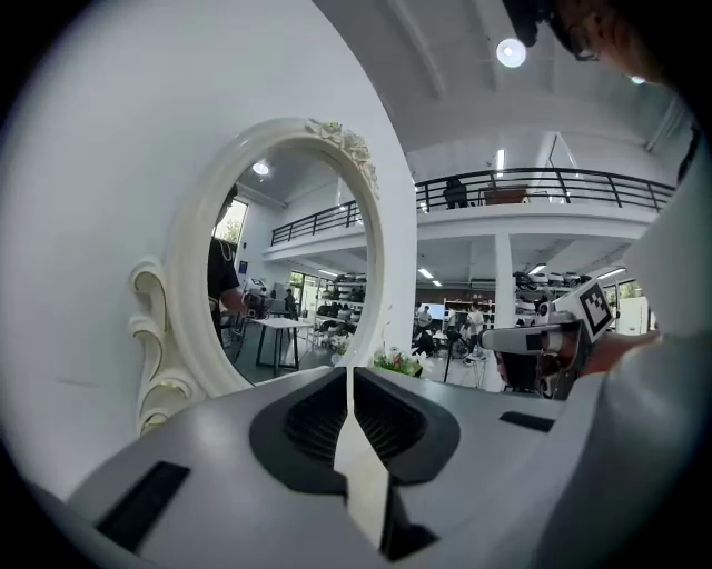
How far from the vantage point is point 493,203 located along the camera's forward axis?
2.349 m

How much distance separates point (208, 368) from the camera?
156 mm

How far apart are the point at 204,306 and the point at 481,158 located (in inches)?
217.78

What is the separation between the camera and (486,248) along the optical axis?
281.3 centimetres

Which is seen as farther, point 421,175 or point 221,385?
point 421,175

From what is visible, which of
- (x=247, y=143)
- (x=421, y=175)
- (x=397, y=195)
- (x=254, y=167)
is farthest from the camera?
(x=421, y=175)

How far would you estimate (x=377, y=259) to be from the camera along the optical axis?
54.5 centimetres

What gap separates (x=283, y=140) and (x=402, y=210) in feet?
2.197

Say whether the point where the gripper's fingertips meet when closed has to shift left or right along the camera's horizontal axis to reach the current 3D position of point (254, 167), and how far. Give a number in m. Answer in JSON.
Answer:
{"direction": "left", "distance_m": 0.162}

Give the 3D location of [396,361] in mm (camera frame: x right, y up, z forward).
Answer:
(127, -227, 460)

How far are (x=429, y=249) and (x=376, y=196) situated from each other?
3488mm

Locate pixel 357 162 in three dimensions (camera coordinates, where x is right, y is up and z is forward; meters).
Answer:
(0.012, 0.330, 0.393)

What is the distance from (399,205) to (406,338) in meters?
0.672

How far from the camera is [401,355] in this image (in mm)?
470

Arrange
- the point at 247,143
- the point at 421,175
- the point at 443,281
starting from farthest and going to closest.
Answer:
the point at 443,281 > the point at 421,175 > the point at 247,143

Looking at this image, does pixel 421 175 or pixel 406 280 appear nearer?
pixel 406 280

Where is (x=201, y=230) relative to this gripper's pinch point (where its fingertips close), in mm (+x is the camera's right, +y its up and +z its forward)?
(-188, 118, 44)

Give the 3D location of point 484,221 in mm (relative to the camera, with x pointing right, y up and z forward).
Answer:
(2190, 1058, 2285)

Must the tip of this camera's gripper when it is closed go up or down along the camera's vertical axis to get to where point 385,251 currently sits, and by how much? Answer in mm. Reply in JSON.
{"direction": "up", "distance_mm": 164}

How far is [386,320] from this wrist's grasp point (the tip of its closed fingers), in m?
0.464

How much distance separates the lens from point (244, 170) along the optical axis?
0.615 ft

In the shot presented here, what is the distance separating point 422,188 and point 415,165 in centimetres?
124.2

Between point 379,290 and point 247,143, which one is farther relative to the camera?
point 379,290

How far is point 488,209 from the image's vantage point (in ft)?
7.283

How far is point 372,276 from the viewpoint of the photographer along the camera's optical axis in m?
0.552

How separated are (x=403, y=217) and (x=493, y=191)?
3.116 meters

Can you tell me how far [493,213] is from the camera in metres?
2.163
